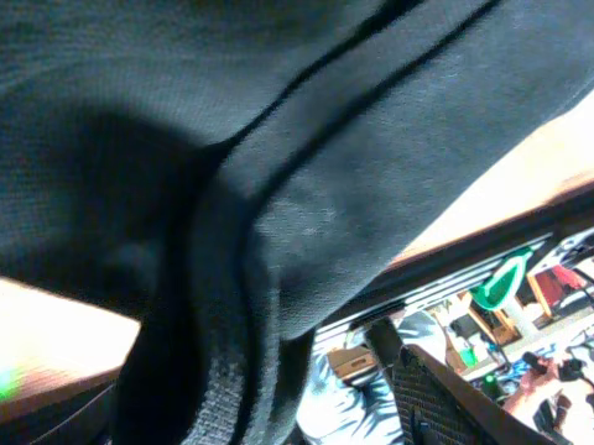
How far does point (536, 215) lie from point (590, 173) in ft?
0.15

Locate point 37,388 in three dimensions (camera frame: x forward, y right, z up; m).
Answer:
(0.214, -0.141, -0.090)

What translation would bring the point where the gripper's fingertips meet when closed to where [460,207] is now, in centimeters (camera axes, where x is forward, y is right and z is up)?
(15.1, 10.2, 4.3)

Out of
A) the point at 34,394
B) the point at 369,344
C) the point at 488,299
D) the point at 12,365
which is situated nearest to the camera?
the point at 12,365

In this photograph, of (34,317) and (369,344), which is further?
(369,344)

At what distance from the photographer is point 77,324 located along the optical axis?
18.0 centimetres

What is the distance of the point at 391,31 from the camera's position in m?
0.12

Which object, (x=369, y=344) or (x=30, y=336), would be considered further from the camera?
(x=369, y=344)

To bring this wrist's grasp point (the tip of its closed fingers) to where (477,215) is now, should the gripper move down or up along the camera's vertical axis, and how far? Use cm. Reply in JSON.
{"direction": "up", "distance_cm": 3.8}

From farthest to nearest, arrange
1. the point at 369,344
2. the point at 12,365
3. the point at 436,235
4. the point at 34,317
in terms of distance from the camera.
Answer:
the point at 369,344
the point at 436,235
the point at 12,365
the point at 34,317

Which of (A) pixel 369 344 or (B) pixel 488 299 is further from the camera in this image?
(B) pixel 488 299

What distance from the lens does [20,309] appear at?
0.15 meters

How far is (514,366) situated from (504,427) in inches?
62.61

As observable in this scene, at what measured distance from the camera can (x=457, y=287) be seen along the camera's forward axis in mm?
321

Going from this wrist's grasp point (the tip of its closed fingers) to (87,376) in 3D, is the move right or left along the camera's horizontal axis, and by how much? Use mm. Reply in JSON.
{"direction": "left", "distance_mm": 117}

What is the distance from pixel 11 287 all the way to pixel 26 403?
12.5 centimetres

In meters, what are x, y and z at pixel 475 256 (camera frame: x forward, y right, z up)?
(0.294, 0.130, -0.025)

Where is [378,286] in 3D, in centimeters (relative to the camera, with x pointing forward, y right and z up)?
(28.0, 5.6, -4.4)

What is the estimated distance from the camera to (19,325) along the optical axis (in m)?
0.16

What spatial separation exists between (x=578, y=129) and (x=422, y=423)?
221 millimetres

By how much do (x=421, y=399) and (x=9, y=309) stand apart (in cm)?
15.3

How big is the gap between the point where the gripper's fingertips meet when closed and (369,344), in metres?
0.21

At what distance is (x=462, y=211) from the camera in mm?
255

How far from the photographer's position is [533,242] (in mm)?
309

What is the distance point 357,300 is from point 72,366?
0.572 feet

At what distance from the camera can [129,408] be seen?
0.07 m

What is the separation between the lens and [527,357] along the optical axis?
4.676ft
